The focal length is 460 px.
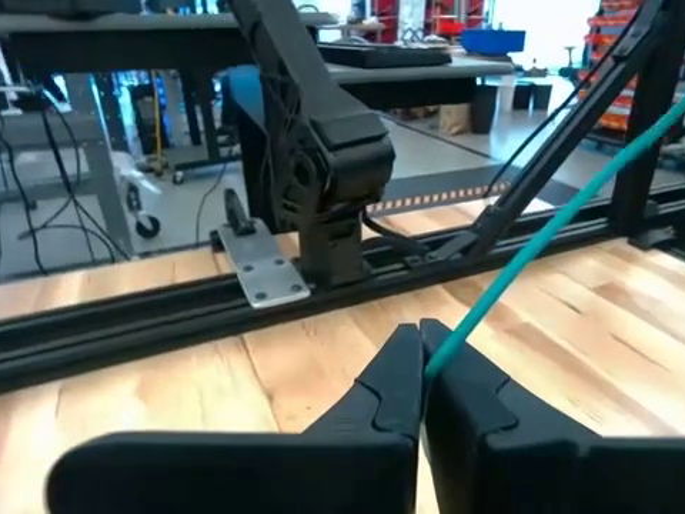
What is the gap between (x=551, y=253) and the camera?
1.607 feet

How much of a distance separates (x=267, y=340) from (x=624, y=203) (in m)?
0.428

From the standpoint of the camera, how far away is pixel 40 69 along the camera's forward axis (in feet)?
2.018

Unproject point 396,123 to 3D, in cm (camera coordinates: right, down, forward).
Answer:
(56.2, -138.5, 478.7)

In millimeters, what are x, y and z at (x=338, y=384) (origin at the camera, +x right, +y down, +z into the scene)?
(-2, 90, 325)

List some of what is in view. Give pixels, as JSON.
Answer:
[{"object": "teal wire", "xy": [498, 287]}]

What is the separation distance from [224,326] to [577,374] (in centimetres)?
27.3

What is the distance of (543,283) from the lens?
0.438 m

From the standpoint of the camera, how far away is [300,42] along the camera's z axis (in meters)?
0.373

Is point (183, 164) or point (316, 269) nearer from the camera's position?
point (316, 269)

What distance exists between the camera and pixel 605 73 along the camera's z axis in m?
0.436

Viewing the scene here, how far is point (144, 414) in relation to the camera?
0.310 metres

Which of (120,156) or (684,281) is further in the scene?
(120,156)

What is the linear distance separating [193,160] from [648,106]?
3.355 metres

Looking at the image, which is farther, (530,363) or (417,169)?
(417,169)

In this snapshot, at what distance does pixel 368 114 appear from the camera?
0.370m

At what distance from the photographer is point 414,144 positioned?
4.061m

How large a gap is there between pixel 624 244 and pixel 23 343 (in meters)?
0.592
